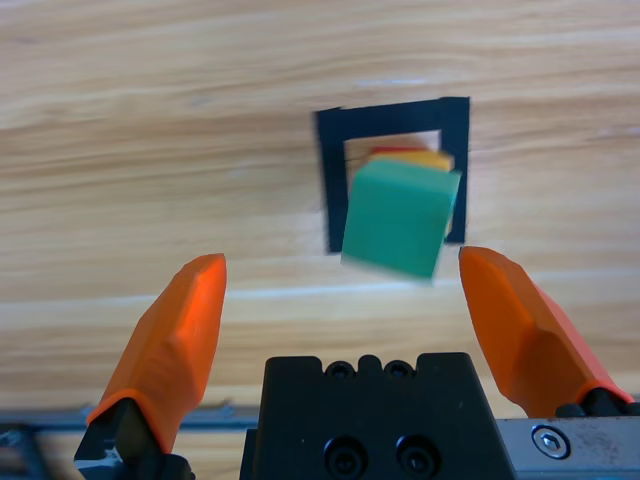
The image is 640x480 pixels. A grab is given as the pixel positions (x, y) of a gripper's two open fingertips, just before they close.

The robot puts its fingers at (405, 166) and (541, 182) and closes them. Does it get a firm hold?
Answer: No

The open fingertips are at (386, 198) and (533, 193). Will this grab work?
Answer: No

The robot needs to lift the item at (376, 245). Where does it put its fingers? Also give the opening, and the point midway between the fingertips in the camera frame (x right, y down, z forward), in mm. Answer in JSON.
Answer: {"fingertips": [[325, 199], [454, 220]], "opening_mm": 65, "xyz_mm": [35, -16, 194]}

